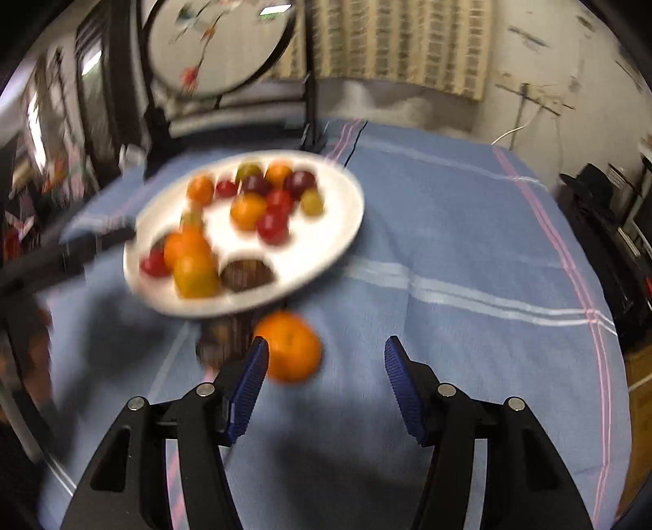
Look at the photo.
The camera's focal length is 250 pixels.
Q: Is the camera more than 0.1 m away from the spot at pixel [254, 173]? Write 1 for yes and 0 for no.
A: 1
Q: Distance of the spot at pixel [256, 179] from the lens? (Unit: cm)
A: Depth: 25.4 cm.
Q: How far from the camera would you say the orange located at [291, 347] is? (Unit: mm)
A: Roughly 142 mm.
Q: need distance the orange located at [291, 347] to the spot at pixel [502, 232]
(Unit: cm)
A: Around 27.7 cm.
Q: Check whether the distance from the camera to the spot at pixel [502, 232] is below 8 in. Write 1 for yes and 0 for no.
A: 0
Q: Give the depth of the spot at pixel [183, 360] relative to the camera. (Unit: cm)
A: About 16.1 cm from the camera.
